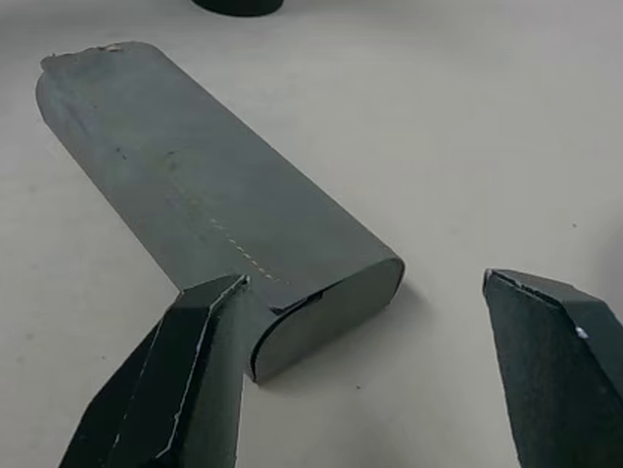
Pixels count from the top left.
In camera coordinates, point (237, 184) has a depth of 19 centimetres.
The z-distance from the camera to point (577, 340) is 7 centimetres.
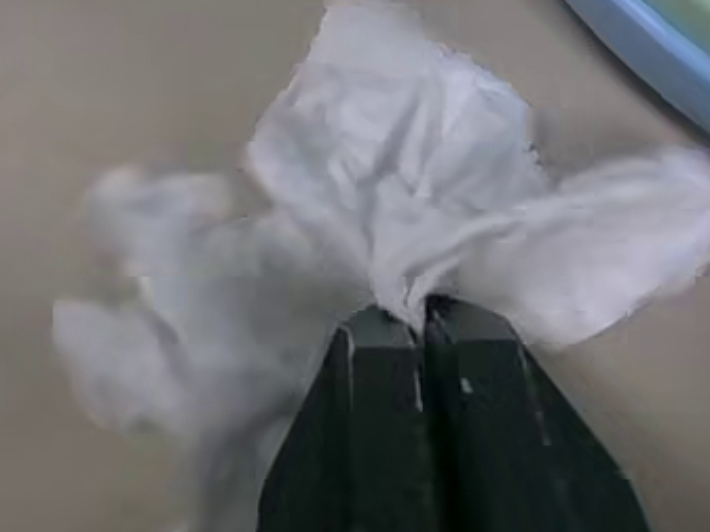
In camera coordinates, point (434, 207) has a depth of 10 centimetres.
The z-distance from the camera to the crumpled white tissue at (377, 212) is 10 centimetres.
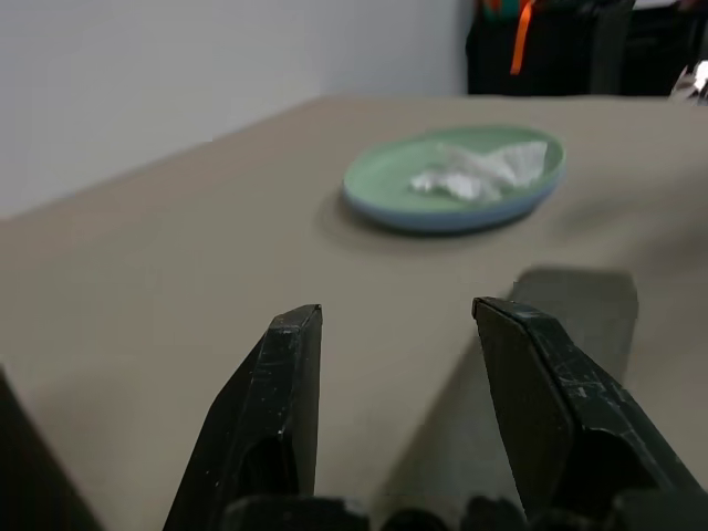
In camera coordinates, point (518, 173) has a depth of 36 centimetres.
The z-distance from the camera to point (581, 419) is 6 centimetres.
